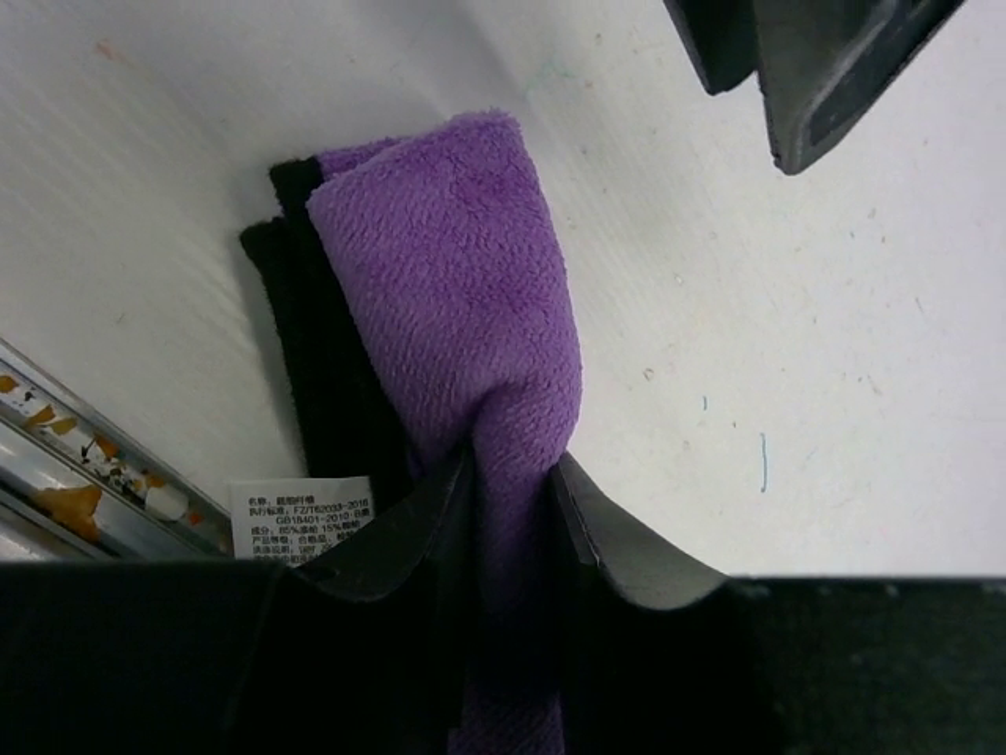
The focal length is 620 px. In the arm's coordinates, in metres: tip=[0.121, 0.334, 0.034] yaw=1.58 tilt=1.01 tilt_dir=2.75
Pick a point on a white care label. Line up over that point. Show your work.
White care label: pixel (288, 519)
Spot straight below the gripper: (457, 452)
Offset right in the image ≈ -0.048 m
Offset up in the image ≈ -0.013 m
Image right, in the arm's axes = (cos(yaw), sin(yaw)) = (cos(1.58), sin(1.58)) = (-0.009, 1.000)
Image up, in the arm's axes = (-sin(yaw), cos(yaw)) = (-1.000, -0.009)
Move = offset right * image right + offset up * image up = -0.048 * (-0.009, 1.000) + (-0.013) * (-1.000, -0.009) = (0.013, -0.048) m
Goal = tip + move = (0.121, 0.334) + (0.013, -0.048) = (0.134, 0.286) m
Length of the move = sqrt(0.013^2 + (-0.048)^2) = 0.050 m
Lined up to begin with (within 0.02 m)? 0.050 >= 0.02, so no
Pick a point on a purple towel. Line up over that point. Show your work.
Purple towel: pixel (434, 224)
Spot straight below the gripper: (457, 452)
Offset right in the image ≈ -0.025 m
Offset up in the image ≈ 0.051 m
Image right, in the arm's axes = (cos(yaw), sin(yaw)) = (cos(1.58), sin(1.58)) = (-0.009, 1.000)
Image up, in the arm's axes = (-sin(yaw), cos(yaw)) = (-1.000, -0.009)
Move = offset right * image right + offset up * image up = -0.025 * (-0.009, 1.000) + 0.051 * (-1.000, -0.009) = (-0.051, -0.025) m
Goal = tip + move = (0.121, 0.334) + (-0.051, -0.025) = (0.070, 0.309) m
Length of the move = sqrt((-0.051)^2 + (-0.025)^2) = 0.057 m
Lined up to begin with (within 0.02 m)? 0.057 >= 0.02, so no
